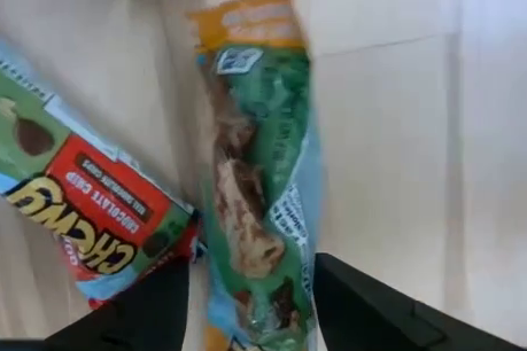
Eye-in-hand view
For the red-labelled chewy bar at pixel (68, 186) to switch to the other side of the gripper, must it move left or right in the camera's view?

right

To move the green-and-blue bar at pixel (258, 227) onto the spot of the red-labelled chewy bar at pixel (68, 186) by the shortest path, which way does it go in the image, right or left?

left

